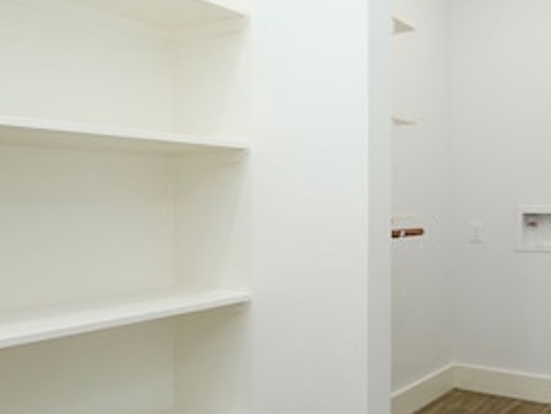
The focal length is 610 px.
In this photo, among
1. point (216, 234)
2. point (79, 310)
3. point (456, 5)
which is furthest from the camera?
point (456, 5)

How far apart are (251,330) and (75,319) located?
55cm

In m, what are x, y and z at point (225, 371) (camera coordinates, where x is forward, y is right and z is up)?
(1.91, -0.15, -0.51)

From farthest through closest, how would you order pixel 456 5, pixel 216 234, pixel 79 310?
pixel 456 5 → pixel 216 234 → pixel 79 310

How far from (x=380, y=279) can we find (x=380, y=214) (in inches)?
7.0

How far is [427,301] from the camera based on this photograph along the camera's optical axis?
3319 millimetres

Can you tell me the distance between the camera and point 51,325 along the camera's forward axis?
140cm

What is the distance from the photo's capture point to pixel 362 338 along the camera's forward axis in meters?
1.61

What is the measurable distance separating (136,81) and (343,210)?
780mm

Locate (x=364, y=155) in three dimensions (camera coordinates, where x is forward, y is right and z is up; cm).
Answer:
(160, 24, 14)

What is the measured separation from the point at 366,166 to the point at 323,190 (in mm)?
153

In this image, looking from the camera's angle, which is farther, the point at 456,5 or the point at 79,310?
the point at 456,5

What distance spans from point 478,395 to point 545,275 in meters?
0.78

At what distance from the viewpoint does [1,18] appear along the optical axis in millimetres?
1607

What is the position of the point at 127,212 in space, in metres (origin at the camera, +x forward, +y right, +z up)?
(1.91, -0.45, -0.02)

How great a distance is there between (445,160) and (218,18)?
201cm

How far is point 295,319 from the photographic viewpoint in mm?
1748

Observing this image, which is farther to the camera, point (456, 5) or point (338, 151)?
point (456, 5)

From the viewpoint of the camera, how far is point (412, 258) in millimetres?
3189

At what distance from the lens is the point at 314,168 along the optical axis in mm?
1705

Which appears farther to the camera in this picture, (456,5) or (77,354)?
(456,5)

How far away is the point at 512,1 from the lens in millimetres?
3339

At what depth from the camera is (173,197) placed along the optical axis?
2048 mm
